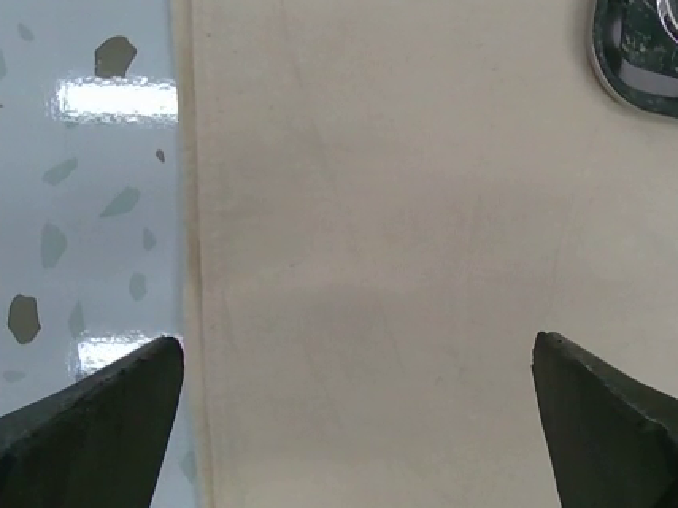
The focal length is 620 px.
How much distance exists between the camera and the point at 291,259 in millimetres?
266

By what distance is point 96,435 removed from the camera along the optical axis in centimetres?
10.7

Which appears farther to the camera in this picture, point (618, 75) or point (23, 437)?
point (618, 75)

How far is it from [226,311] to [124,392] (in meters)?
0.149

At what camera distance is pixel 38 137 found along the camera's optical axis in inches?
9.87

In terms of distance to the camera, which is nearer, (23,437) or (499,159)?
(23,437)

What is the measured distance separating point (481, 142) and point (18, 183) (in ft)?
0.622

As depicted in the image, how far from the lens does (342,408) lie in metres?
0.278

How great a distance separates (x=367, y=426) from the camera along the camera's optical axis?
280 millimetres

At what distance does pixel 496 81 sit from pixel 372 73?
0.179 feet

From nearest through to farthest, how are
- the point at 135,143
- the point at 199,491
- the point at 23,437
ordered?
the point at 23,437
the point at 135,143
the point at 199,491

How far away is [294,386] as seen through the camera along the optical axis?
27.4 cm

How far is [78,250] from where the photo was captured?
25.8 cm

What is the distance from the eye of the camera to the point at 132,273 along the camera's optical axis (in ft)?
0.858

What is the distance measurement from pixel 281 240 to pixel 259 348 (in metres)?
0.048

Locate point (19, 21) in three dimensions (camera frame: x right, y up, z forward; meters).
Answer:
(-0.122, 0.089, 0.244)

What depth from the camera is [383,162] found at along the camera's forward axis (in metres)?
0.263

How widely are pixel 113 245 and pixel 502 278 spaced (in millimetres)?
167

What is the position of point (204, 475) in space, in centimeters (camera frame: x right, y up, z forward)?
(-5.8, -9.6, 27.7)

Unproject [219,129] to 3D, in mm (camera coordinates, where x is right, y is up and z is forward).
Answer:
(-48, 51, 256)

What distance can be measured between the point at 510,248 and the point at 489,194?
2.7 cm

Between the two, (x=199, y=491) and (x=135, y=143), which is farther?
(x=199, y=491)

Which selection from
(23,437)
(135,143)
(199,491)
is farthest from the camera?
(199,491)
